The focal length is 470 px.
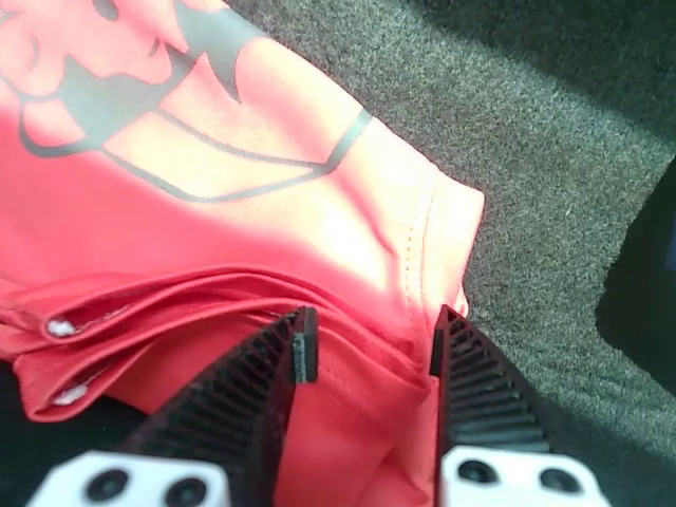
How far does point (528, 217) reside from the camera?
0.17 metres

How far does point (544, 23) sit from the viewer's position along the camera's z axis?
0.535 ft

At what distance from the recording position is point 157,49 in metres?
0.15

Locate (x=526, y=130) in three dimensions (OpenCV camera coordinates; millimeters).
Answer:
(62, -44, 169)

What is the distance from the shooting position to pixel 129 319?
142 millimetres

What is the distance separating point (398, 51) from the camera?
0.531ft

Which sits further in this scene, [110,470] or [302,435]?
[302,435]

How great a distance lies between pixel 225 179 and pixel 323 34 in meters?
0.06

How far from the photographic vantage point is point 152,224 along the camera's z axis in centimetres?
15.1

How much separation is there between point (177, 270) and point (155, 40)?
7.3cm

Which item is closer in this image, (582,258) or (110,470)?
(110,470)

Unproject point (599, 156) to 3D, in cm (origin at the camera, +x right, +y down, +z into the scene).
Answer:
(8.9, -3.5, 17.2)

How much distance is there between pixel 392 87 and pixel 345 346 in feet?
0.29

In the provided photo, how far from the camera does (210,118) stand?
0.497 ft

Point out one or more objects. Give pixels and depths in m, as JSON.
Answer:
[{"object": "layered red shirt", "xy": [211, 211], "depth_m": 0.150}]

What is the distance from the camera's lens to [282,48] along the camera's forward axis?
0.15 m

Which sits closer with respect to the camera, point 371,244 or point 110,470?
point 110,470

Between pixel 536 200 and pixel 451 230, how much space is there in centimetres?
4.2
